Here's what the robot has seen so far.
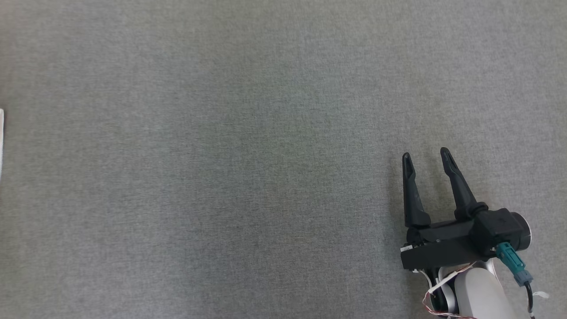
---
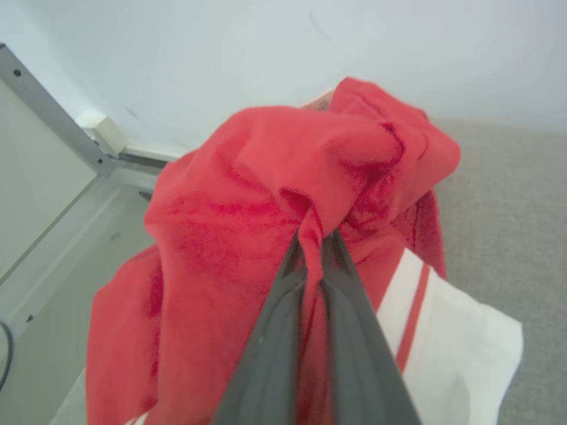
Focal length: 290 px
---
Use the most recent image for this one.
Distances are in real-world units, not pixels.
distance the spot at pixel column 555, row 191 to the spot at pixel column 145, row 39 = 22.1 inches
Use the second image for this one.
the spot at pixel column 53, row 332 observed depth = 22.5 inches
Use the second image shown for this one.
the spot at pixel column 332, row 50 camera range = 14.7 inches
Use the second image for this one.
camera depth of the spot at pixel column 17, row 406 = 19.4 inches
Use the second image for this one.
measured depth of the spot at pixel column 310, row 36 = 14.7 inches
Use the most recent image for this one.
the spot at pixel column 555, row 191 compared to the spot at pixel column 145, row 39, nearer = the spot at pixel column 555, row 191
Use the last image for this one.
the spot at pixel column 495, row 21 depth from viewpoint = 11.0 inches
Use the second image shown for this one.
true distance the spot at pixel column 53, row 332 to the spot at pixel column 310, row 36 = 27.3 inches
